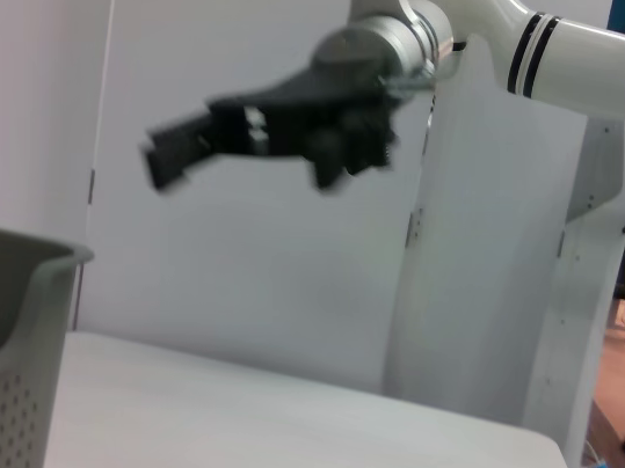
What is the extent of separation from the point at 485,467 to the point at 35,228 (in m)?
0.520

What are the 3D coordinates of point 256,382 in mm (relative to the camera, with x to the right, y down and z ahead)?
(-62, 166, 781)

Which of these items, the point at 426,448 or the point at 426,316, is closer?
the point at 426,448

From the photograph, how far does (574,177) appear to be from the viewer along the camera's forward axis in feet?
3.367

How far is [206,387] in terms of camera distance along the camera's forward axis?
2.430ft

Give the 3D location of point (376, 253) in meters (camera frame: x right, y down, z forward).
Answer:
(0.075, 0.023, 0.834)

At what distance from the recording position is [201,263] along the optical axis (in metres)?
0.857

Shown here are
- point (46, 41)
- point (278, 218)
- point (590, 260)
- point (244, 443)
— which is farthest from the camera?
point (590, 260)

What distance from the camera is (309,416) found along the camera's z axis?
0.705m

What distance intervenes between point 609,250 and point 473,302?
832mm

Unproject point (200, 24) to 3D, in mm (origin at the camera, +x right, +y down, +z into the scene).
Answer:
(-131, -244, 826)

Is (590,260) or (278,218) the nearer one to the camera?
(278,218)

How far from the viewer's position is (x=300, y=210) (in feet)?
2.747

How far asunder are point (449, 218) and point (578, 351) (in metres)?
0.948

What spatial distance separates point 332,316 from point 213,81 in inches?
12.31

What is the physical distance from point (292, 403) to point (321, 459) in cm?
12.8

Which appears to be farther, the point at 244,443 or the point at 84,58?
the point at 84,58

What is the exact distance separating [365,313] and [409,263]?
0.079 meters

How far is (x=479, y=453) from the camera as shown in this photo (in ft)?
2.255

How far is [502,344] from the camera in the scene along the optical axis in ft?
3.256

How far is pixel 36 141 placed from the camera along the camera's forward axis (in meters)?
0.738

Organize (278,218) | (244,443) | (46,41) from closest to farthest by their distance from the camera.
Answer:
(244,443) → (46,41) → (278,218)

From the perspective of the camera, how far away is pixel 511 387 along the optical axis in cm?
102.8
